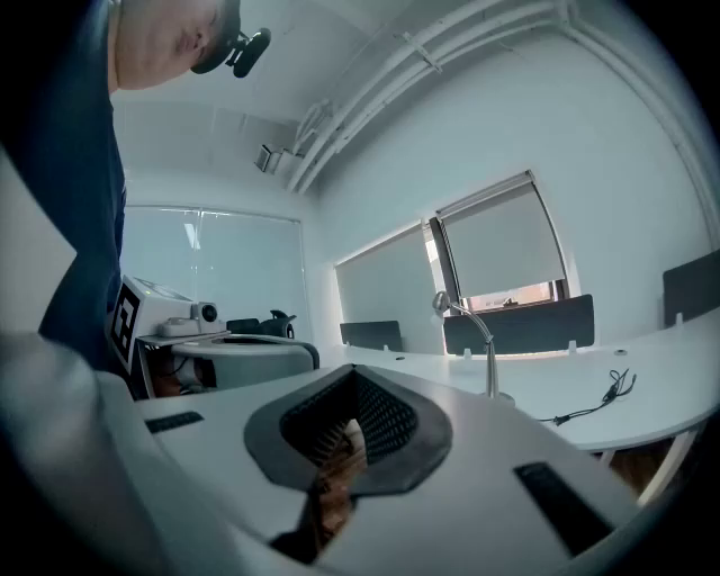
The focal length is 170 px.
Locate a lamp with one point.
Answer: x=492, y=369
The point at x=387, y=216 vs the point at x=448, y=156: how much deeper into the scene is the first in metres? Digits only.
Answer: 0.44
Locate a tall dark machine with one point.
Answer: not in frame
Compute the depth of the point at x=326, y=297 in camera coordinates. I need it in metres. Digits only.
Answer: 2.12
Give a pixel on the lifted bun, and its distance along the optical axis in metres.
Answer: no lifted bun visible
